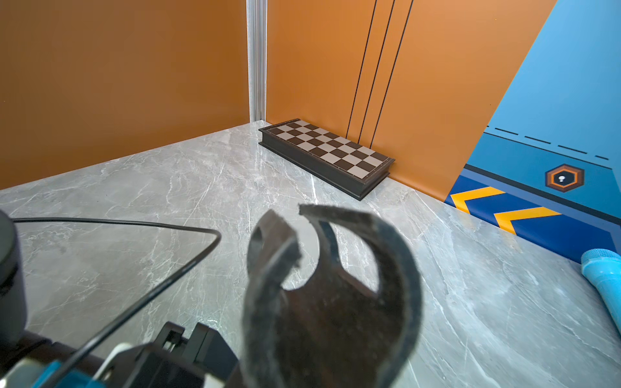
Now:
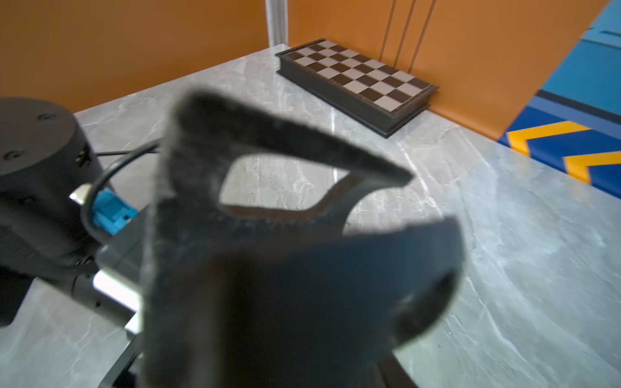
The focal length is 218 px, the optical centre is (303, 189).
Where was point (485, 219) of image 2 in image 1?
[450, 267]
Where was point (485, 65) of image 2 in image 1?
[426, 145]
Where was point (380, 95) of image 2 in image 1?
[351, 165]
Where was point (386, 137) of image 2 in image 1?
[360, 199]
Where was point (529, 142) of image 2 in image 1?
[467, 202]
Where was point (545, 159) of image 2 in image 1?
[481, 215]
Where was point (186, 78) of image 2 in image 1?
[173, 145]
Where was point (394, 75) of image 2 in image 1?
[359, 149]
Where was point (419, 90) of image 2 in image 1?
[380, 162]
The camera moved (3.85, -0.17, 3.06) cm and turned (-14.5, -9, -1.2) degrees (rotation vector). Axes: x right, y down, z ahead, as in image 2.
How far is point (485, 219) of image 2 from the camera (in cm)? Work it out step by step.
Same point in image 1: (450, 267)
Lens distortion: small
Corrected for the turn = (450, 267) rotated by (14.5, 9, 1.2) degrees = (493, 218)
Shift in x = 493 - 485 = 8 px, too small to triangulate
Depth ≈ 28.2 cm
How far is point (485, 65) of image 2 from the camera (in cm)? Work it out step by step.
Same point in image 1: (426, 145)
Lens distortion: small, but non-square pixels can throw off triangulation
Depth ≈ 36.8 cm
